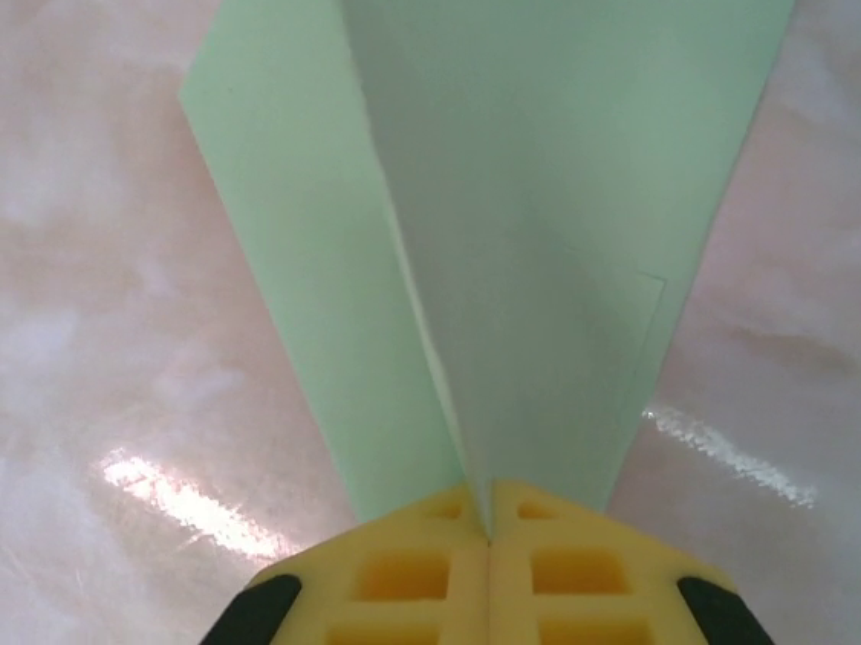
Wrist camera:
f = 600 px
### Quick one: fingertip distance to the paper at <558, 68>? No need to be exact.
8 centimeters from the fingertips.

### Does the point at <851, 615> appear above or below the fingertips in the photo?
The point at <851, 615> appears below the fingertips in the photo.

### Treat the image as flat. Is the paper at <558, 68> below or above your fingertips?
In the image, the paper at <558, 68> is above the fingertips.

